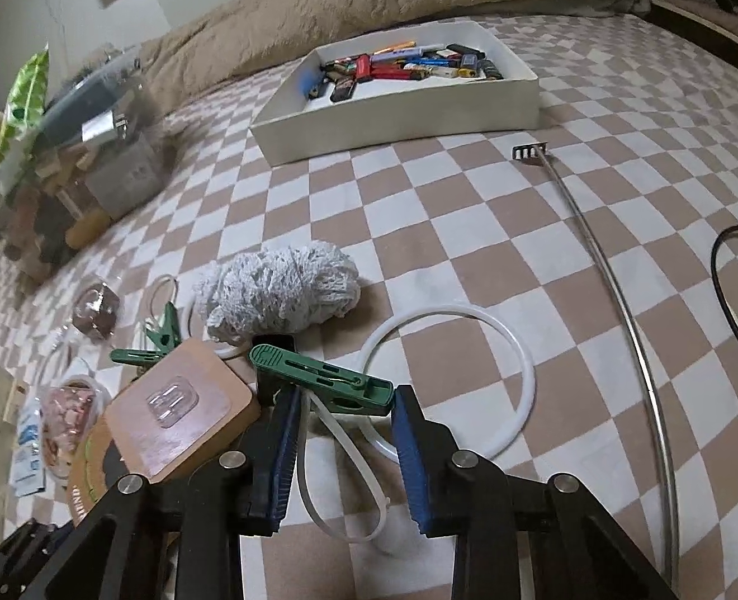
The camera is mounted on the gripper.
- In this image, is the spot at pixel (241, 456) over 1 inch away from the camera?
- yes
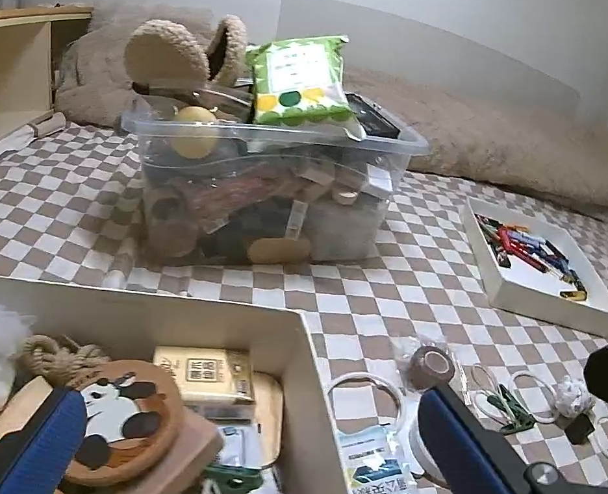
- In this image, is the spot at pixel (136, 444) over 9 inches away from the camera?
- no
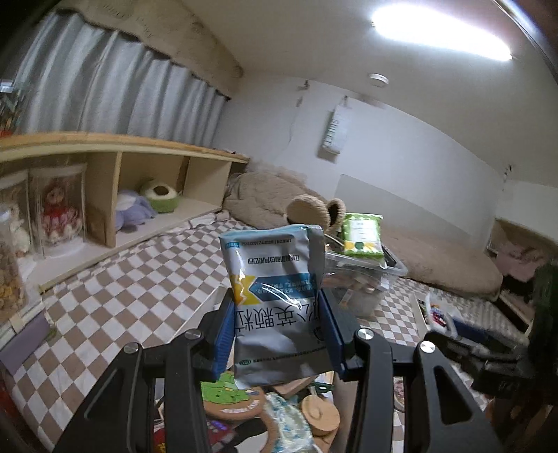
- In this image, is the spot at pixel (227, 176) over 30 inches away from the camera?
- yes
